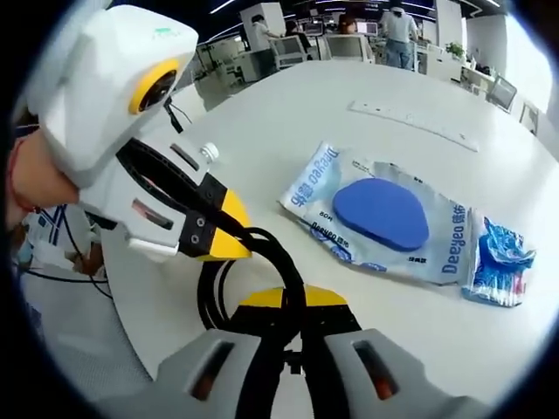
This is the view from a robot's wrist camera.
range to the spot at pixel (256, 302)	83 millimetres
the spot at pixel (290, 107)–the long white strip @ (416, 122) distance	284 millimetres
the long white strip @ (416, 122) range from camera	280 millimetres
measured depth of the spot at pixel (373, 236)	167 millimetres
